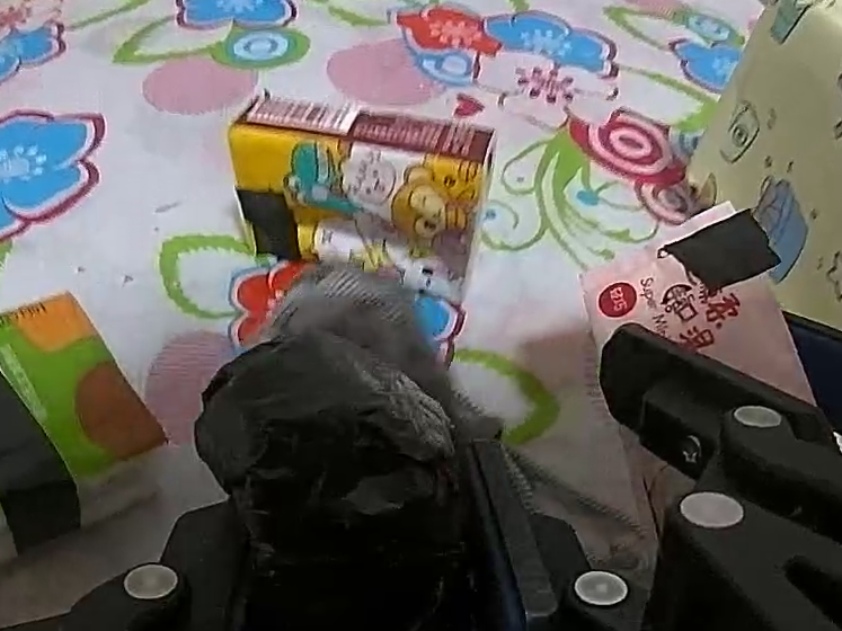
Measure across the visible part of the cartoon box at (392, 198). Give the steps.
Physical span ≈ 7.2 cm
Opposite edges: (234, 167), (479, 216)
Apparent span = √((479 − 234)² + (216 − 167)²) = 250 px
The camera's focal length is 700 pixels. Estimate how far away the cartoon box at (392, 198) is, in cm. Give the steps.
Distance from the camera = focal length × physical span ÷ apparent span = 700 × 7.2 ÷ 250 = 20.2 cm
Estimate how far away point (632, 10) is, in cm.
39.2
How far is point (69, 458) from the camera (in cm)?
13.5
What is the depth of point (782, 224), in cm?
19.5
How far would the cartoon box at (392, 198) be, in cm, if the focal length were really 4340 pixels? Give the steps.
Distance from the camera = focal length × physical span ÷ apparent span = 4340 × 7.2 ÷ 250 = 125.0 cm
